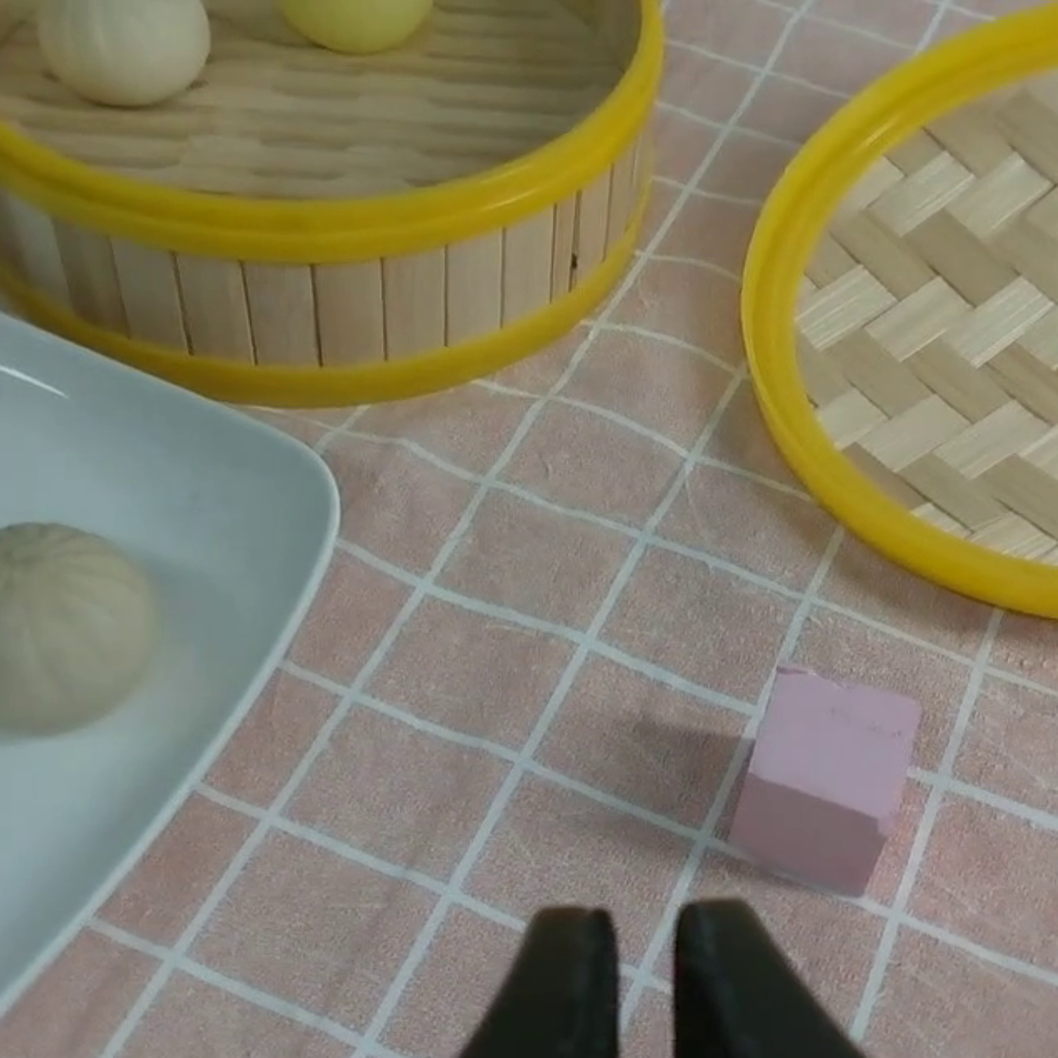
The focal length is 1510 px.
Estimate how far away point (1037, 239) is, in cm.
48.1
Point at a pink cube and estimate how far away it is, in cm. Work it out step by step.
Location: (815, 818)
Endpoints: (798, 877), (854, 685)
Size in pixels = sqrt((854 - 798)^2 + (877 - 685)^2) = 200 px
Real size ≈ 4.7 cm
Depth = focal length * real size / size in pixels = 1510 * 4.7 / 200 = 35.5 cm
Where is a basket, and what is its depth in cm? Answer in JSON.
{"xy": [319, 235], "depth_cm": 40.6}
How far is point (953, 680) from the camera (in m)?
0.40
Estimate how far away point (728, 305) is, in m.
0.49
